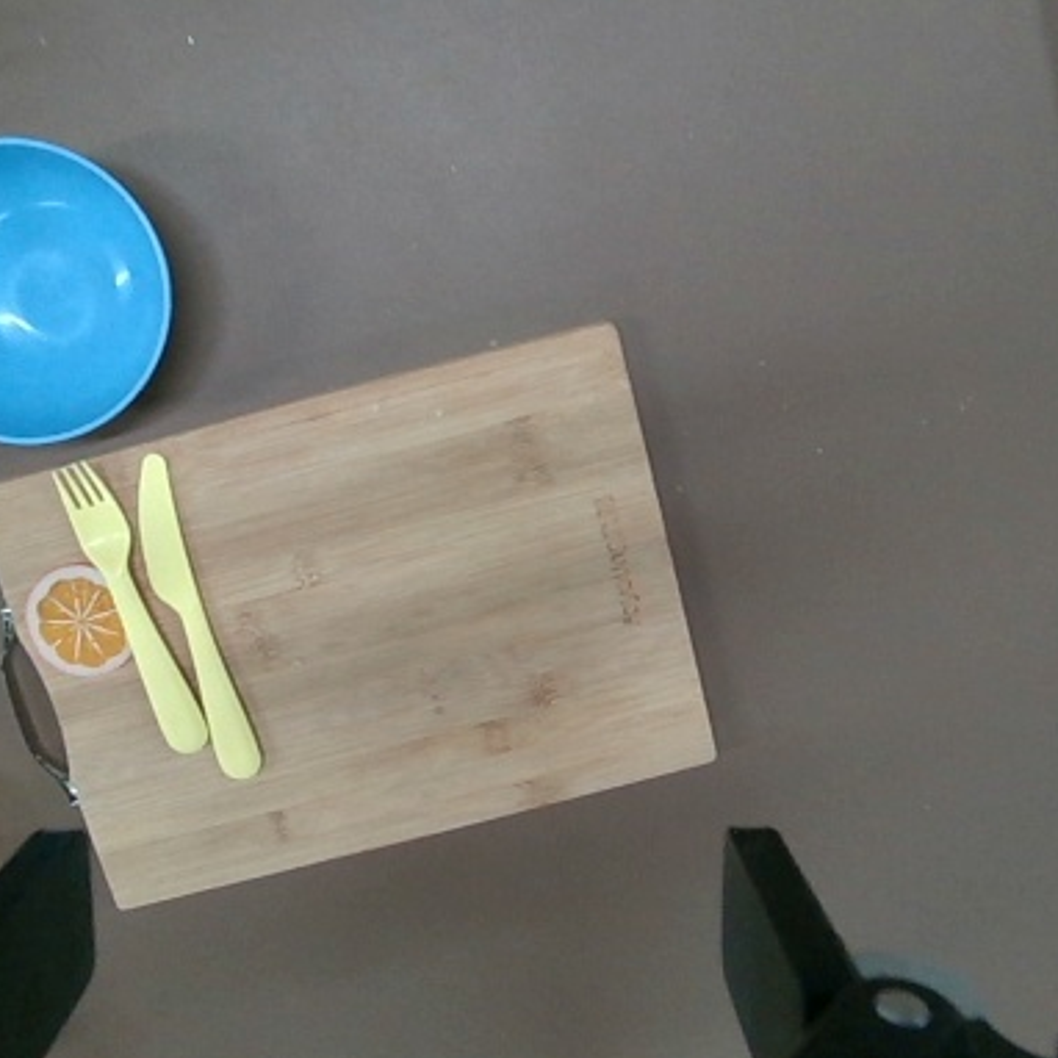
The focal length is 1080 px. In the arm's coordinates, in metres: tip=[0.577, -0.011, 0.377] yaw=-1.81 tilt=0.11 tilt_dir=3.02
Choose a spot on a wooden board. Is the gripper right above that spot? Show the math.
Wooden board: at (433, 558)
Spot straight below the gripper: (445, 424)
Gap right in the picture ≈ -0.007 m
Gap up in the picture ≈ -0.067 m
Picture right, in the arm's axes = (cos(yaw), sin(yaw)) = (cos(-1.81), sin(-1.81)) = (-0.237, -0.972)
Picture up, in the arm's axes = (-sin(yaw), cos(yaw)) = (0.972, -0.237)
Move = gap right × picture right + gap up × picture up = -0.007 × (-0.237, -0.972) + (-0.067) × (0.972, -0.237) = (-0.063, 0.023) m
New position = tip + move = (0.577, -0.011) + (-0.063, 0.023) = (0.514, 0.012) m
Length of the move = √((-0.063)² + 0.023²) = 0.067 m
Lined up (within 0.02 m)? 0.067 ≥ 0.02, so no
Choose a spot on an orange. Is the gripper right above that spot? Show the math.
Orange: at (70, 613)
Spot straight below the gripper: (445, 424)
Gap right in the picture ≈ -0.188 m
Gap up in the picture ≈ -0.089 m
Picture right, in the arm's axes = (cos(yaw), sin(yaw)) = (cos(-1.81), sin(-1.81)) = (-0.237, -0.972)
Picture up, in the arm's axes = (-sin(yaw), cos(yaw)) = (0.972, -0.237)
Move = gap right × picture right + gap up × picture up = -0.188 × (-0.237, -0.972) + (-0.089) × (0.972, -0.237) = (-0.042, 0.204) m
New position = tip + move = (0.577, -0.011) + (-0.042, 0.204) = (0.535, 0.193) m
Length of the move = √((-0.042)² + 0.204²) = 0.208 m
Lined up (within 0.02 m)? 0.208 ≥ 0.02, so no
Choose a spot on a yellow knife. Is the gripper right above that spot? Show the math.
Yellow knife: at (164, 544)
Spot straight below the gripper: (445, 424)
Gap right in the picture ≈ -0.139 m
Gap up in the picture ≈ -0.054 m
Picture right, in the arm's axes = (cos(yaw), sin(yaw)) = (cos(-1.81), sin(-1.81)) = (-0.237, -0.972)
Picture up, in the arm's axes = (-sin(yaw), cos(yaw)) = (0.972, -0.237)
Move = gap right × picture right + gap up × picture up = -0.139 × (-0.237, -0.972) + (-0.054) × (0.972, -0.237) = (-0.020, 0.148) m
New position = tip + move = (0.577, -0.011) + (-0.020, 0.148) = (0.557, 0.137) m
Length of the move = √((-0.020)² + 0.148²) = 0.149 m
Lined up (within 0.02 m)? 0.149 ≥ 0.02, so no
